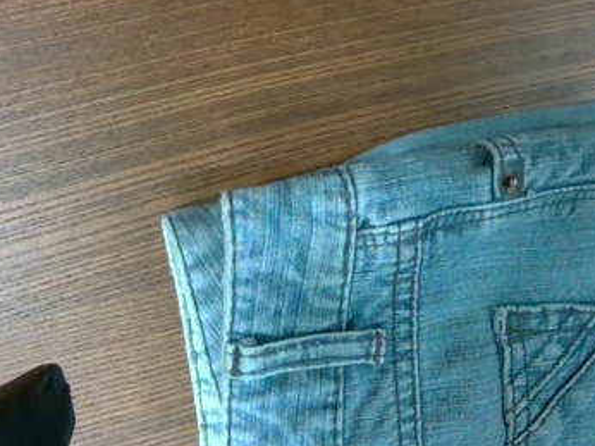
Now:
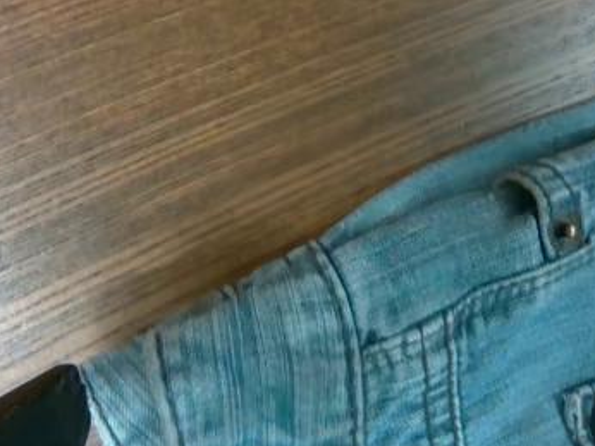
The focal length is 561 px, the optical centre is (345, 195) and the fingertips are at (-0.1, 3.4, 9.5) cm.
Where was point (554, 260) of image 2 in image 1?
[499, 201]
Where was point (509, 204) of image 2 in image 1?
[476, 159]
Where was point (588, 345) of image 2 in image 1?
[519, 277]
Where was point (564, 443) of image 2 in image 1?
[490, 342]
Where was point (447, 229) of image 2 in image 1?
[429, 165]
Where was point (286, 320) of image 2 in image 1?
[313, 198]
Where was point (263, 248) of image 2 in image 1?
[298, 168]
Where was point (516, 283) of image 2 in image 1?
[470, 211]
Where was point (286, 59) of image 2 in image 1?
[337, 37]
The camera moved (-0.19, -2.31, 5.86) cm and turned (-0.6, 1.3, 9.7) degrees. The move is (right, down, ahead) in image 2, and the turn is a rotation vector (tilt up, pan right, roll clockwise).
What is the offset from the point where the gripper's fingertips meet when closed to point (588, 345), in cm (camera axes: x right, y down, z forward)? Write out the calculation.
Match in image 1: (519, 277)
Lens distortion: small
With the camera's turn undone = (519, 277) rotated by (0.6, -1.3, -9.7) degrees = (516, 241)
Shift in y = 241 − 345 = -104 px
Pixels from centre = 241 − 195 = 46 px
Depth = (focal length × move down − pixels from centre × move ahead) ÷ shift = (561 × (-2.31) − 46 × 5.86) ÷ (-104) = (-1295.91 − 269.56) ÷ (-104) = -1565.47 ÷ (-104) = 15.1 cm
Right of the camera = (x − centre x) × depth ÷ focal length = (588 − 345) × 15.1 ÷ 561 = 6.5 cm
Down from the camera = (y − centre y) × depth ÷ focal length = (345 − 195) × 15.1 ÷ 561 = 4.0 cm
From the fingertips = (right, down, depth) − fingertips = (6.5, 4.0, 15.1) − (-0.1, 3.4, 9.5) = (6.6, 0.6, 5.6) cm
Would the fingertips close on that exact spot? no
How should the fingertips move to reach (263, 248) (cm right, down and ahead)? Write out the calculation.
Match in image 1: (298, 168)
Lens distortion: small
With the camera's turn undone = (298, 168) rotated by (0.6, -1.3, -9.7) degrees = (281, 171)
Shift in y = 171 − 248 = -77 px
Pixels from centre = 171 − 195 = -24 px
Depth = (focal length × move down − pixels from centre × move ahead) ÷ shift = (561 × (-2.31) − (-24) × 5.86) ÷ (-77) = (-1295.91 − (-140.64)) ÷ (-77) = -1155.27 ÷ (-77) = 15.0 cm
Right of the camera = (x − centre x) × depth ÷ focal length = (263 − 345) × 15.0 ÷ 561 = -2.2 cm
Down from the camera = (y − centre y) × depth ÷ focal length = (248 − 195) × 15.0 ÷ 561 = 1.4 cm
From the fingertips = (right, down, depth) − fingertips = (-2.2, 1.4, 15.0) − (-0.1, 3.4, 9.5) = (-2.1, -2.0, 5.5) cm
Would the fingertips close on that exact spot? no
